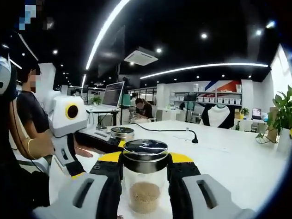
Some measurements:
Q: Which is nearer to us in this shot, the surface at (148, 86) or the seasoning bottle near (145, 178)?
A: Comparing the surface at (148, 86) with the seasoning bottle near (145, 178), the nearer to the camera is the seasoning bottle near (145, 178).
Q: Say how far the surface at (155, 114) is from the surface at (145, 74).
A: Taking depth into account, the surface at (155, 114) and the surface at (145, 74) are 11.1 ft apart.
Q: need distance the surface at (140, 40) to the seasoning bottle near (145, 178)
A: The real-world distance between the surface at (140, 40) and the seasoning bottle near (145, 178) is approximately 10.9 ft.
Q: Along the viewing direction, how far away is the surface at (95, 80)?
A: The picture puts the surface at (95, 80) at a depth of 17.8 ft.
Q: Find the depth of the surface at (145, 74).
A: The distance between the lens and the surface at (145, 74) is 17.4 ft.
Q: Calculate the distance from the surface at (71, 74) to the surface at (146, 59).
A: The actual distance between the surface at (71, 74) and the surface at (146, 59) is close to 16.7 ft.
Q: Which is closer: the surface at (146, 59), the surface at (155, 114)?
A: When the surface at (146, 59) and the surface at (155, 114) are compared by distance to the camera, the closer is the surface at (155, 114).
Q: What is the depth value of the surface at (71, 74)?
A: The surface at (71, 74) sits 15.4 ft from the camera.
